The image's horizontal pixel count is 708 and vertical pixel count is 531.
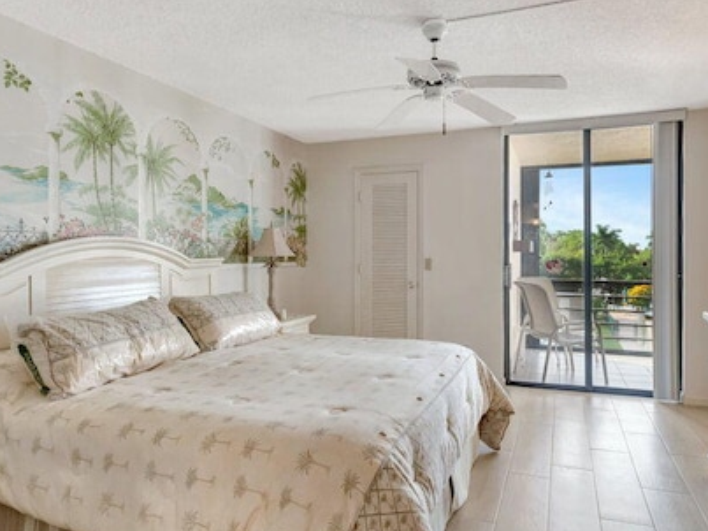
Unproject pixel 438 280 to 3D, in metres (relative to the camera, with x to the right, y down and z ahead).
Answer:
(0.84, 0.14, 4.81)

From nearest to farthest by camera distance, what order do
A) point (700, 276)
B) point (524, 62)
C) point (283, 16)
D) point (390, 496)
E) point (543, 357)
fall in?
point (390, 496) → point (283, 16) → point (524, 62) → point (700, 276) → point (543, 357)

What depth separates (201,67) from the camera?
3.08 meters

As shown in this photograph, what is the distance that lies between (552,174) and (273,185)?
8.65 feet

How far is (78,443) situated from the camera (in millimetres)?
1756

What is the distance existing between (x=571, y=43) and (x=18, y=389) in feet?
10.2

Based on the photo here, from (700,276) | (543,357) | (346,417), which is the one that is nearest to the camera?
(346,417)

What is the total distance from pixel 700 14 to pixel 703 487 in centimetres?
240

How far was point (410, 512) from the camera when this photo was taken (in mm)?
1431

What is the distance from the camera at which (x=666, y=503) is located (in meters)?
2.41

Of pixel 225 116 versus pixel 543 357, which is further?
pixel 543 357

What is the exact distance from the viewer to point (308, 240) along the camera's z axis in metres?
5.30

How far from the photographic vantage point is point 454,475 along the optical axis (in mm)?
2252

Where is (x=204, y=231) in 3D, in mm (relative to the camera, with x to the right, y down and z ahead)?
(-1126, -266, 3800)

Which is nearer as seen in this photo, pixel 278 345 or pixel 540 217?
pixel 278 345

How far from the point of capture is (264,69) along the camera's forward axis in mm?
3085

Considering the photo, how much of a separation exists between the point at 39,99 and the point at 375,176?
3037 mm

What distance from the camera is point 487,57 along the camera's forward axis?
2.82 m

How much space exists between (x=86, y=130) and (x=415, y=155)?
2939 millimetres

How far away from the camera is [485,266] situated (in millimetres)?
4616

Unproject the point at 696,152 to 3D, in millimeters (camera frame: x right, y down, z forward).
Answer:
(2809, -930, 3897)

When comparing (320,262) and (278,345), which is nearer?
(278,345)

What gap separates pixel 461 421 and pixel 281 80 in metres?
2.39
